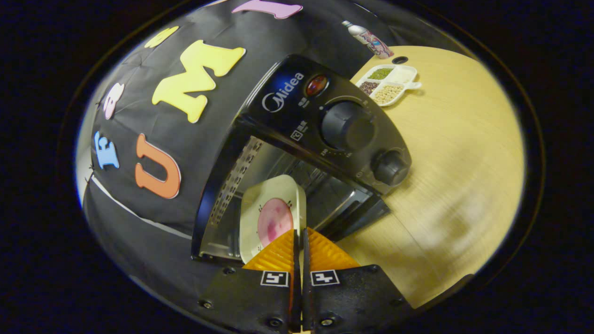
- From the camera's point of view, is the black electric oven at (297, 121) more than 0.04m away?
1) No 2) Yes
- 2)
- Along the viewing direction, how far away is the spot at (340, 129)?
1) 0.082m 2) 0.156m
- 1)
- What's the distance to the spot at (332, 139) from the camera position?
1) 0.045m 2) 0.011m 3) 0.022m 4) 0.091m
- 4)
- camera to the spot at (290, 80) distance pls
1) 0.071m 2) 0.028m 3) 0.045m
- 1)
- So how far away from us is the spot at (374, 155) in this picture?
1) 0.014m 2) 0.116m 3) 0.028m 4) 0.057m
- 2)
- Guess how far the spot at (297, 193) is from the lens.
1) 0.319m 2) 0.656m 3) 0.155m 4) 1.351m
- 3)
